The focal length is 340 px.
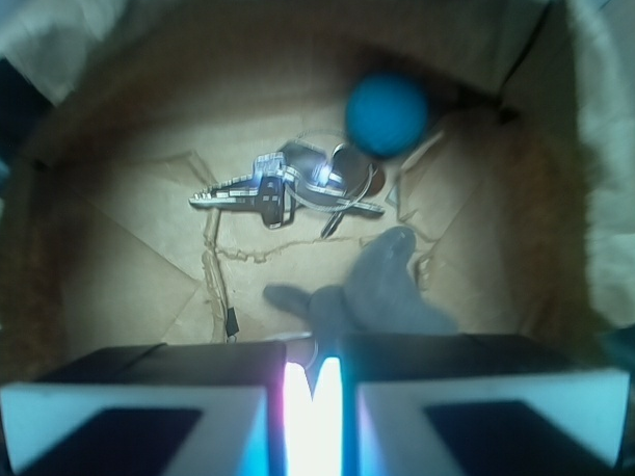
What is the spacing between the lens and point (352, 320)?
17.9cm

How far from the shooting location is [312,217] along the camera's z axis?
187 millimetres

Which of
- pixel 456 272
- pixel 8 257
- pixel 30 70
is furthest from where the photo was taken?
pixel 456 272

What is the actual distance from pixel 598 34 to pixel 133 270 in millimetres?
205

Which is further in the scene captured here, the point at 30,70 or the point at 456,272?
the point at 456,272

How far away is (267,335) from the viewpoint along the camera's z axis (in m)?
0.180

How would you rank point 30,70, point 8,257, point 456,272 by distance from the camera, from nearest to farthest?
point 30,70 < point 8,257 < point 456,272

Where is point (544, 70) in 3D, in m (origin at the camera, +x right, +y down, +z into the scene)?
(0.073, -0.054, 0.108)

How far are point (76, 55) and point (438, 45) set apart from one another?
0.128 metres

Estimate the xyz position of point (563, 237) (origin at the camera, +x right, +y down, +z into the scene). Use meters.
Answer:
(0.125, 0.000, 0.172)

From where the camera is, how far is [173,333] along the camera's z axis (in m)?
0.173

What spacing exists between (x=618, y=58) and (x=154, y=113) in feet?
0.615

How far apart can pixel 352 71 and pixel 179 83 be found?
90mm

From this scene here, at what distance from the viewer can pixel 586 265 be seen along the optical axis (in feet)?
0.332

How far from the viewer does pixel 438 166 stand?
19.5 cm

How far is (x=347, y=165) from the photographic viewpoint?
18.5 cm

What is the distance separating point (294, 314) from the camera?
0.183m

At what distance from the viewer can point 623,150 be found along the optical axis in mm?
89

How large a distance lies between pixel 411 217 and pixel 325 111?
75 millimetres

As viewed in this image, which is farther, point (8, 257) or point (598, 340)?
point (8, 257)

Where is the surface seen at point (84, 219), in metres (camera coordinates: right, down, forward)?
(-0.122, -0.010, 0.170)

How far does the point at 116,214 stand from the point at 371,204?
5.36 inches

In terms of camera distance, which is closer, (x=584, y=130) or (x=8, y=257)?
(x=584, y=130)
